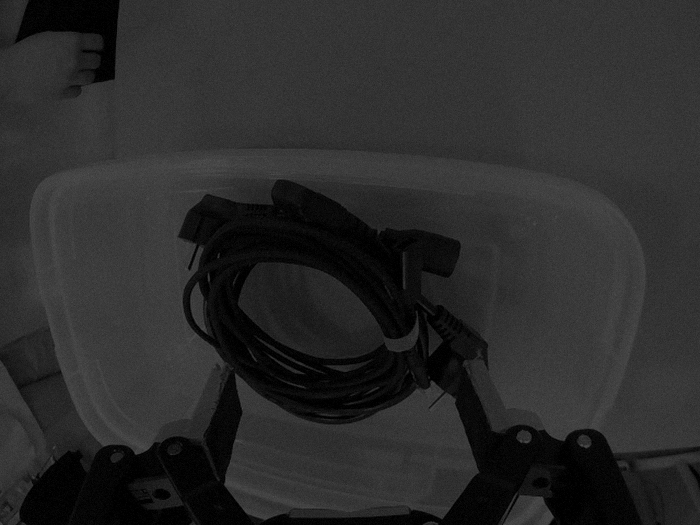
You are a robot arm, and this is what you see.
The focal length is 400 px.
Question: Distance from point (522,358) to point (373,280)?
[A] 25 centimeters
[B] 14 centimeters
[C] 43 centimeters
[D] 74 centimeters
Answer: B

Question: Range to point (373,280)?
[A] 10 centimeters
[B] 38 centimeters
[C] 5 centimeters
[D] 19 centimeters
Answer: D

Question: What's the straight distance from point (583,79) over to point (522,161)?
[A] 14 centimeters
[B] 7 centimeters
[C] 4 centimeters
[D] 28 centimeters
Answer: B

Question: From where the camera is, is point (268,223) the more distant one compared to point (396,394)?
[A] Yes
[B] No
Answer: B

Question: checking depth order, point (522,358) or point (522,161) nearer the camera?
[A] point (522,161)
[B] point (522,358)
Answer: A

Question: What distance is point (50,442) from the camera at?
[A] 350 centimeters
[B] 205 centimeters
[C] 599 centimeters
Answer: B

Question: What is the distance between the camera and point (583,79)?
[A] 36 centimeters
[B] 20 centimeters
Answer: B

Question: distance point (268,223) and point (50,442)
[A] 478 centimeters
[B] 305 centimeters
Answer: B

